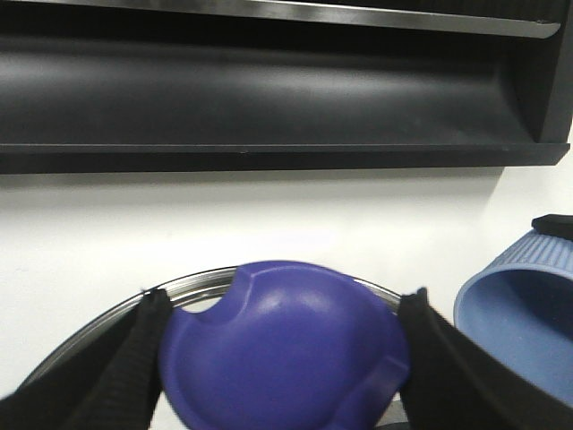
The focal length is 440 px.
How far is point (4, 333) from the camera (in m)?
0.408
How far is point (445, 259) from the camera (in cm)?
50.8
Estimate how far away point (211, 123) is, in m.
0.360
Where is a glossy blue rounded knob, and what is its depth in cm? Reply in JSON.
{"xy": [299, 349], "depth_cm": 10.7}
